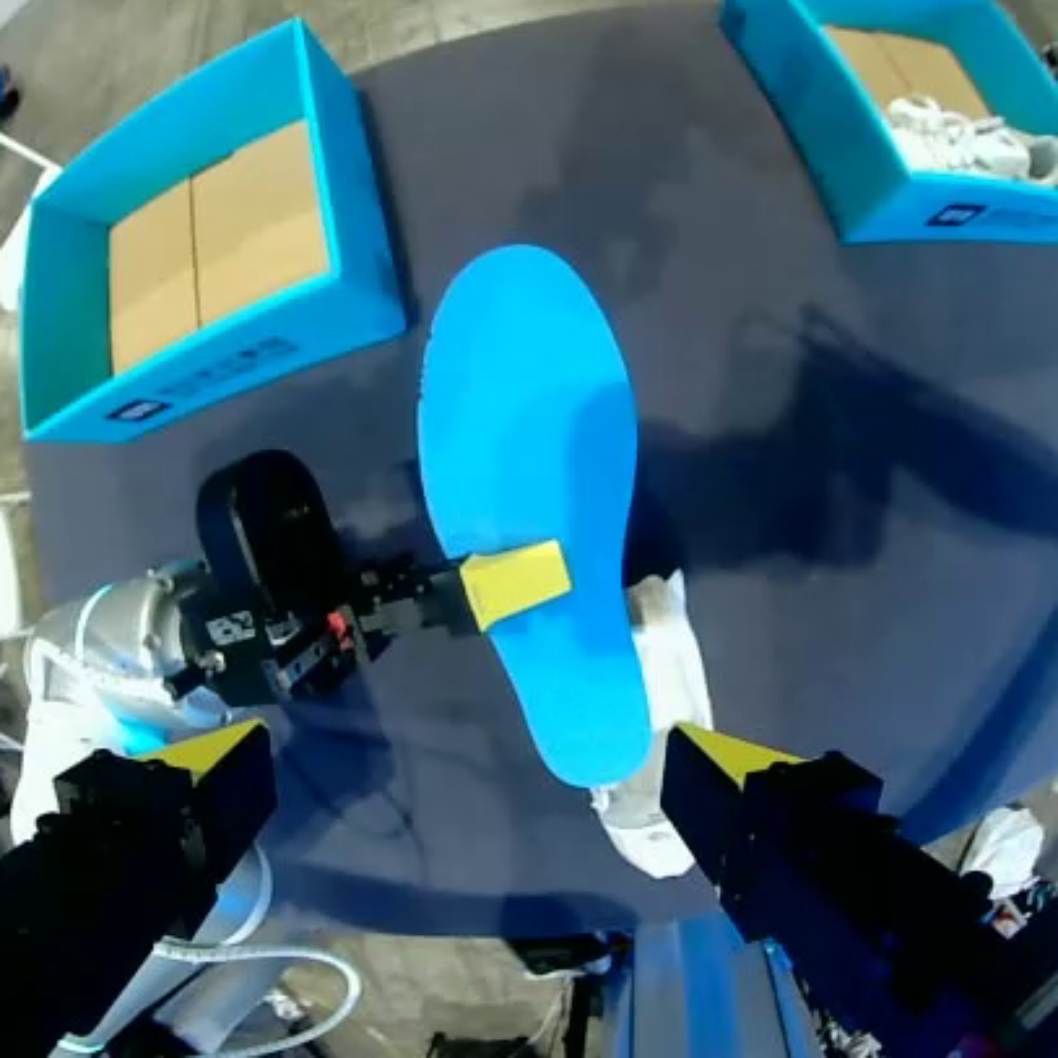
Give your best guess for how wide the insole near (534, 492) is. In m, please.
0.080 metres

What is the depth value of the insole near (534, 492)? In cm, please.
21.4 centimetres

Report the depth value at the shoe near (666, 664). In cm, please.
37.2 centimetres

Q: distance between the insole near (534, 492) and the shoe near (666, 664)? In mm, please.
226 millimetres

